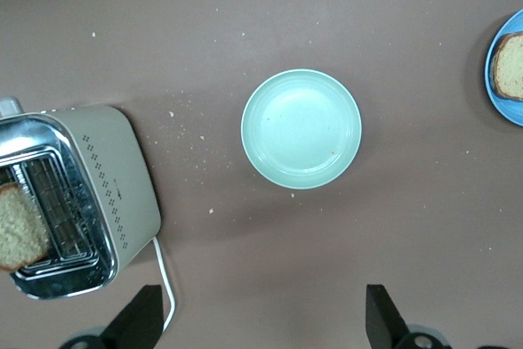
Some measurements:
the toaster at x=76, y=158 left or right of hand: left
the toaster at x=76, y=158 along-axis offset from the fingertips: 26.8 centimeters
